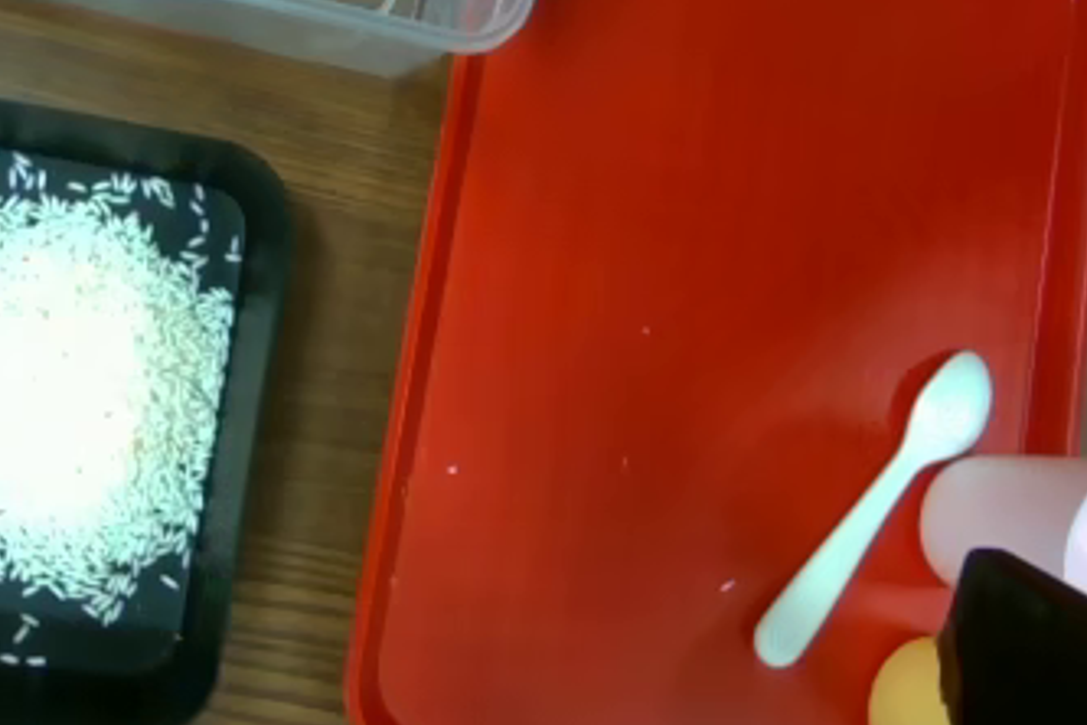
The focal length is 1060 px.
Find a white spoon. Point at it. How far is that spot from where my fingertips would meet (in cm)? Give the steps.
Where the fingertips would meet: at (432, 602), depth ≈ 9.5 cm
White spoon: at (951, 406), depth ≈ 43.6 cm
Ahead = object depth − fingertip depth = 43.6 − 9.5 = 34.1 cm
Right of the fingertips ≈ 21.1 cm
Down from the fingertips ≈ 4.0 cm
Straight-line distance = √(ahead² + right² + down²) = √(34.1² + 21.1² + 4.0²) = 40.3 cm
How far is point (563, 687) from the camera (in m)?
0.39
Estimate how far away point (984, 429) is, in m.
0.45
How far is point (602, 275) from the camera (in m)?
0.41
